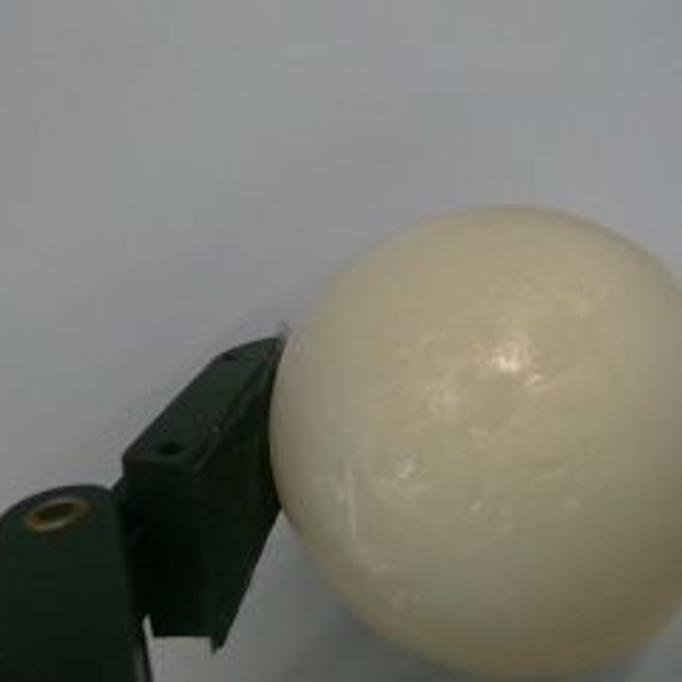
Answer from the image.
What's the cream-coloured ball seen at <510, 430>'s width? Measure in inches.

2.4 in.

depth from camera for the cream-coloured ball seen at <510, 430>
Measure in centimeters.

6.9 cm.

